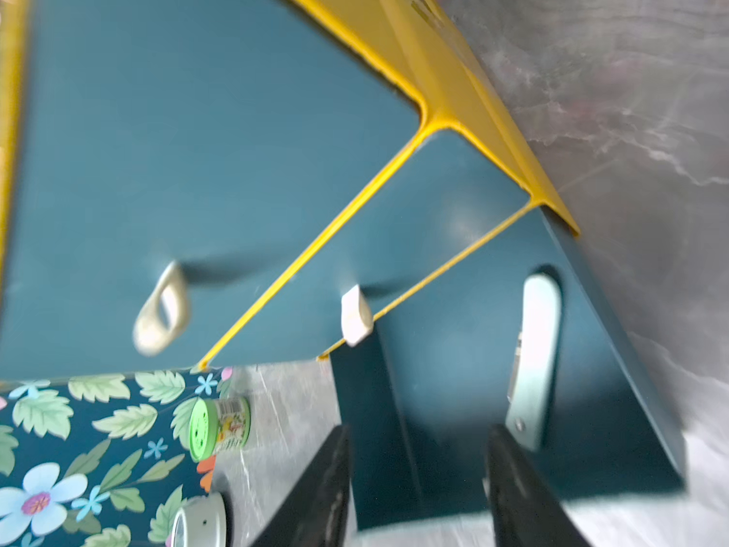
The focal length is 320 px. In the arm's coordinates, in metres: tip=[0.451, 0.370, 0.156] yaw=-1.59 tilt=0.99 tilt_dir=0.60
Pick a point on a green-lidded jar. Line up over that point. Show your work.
Green-lidded jar: at (219, 423)
Spot straight below the gripper: (562, 403)
Offset right in the image: about -0.411 m
Offset up in the image: about -0.053 m
Image right, in the arm's axes = (cos(yaw), sin(yaw)) = (cos(-1.59), sin(-1.59)) = (-0.019, -1.000)
Image up, in the arm's axes = (-sin(yaw), cos(yaw)) = (1.000, -0.019)
Move = offset right * image right + offset up * image up = -0.411 * (-0.019, -1.000) + (-0.053) * (1.000, -0.019) = (-0.045, 0.412) m
New position = tip + move = (0.451, 0.370) + (-0.045, 0.412) = (0.406, 0.782) m
Distance to move = sqrt((-0.045)^2 + 0.412^2) = 0.414 m
Lined up before the move (within 0.02 m)? 0.414 >= 0.02, so no
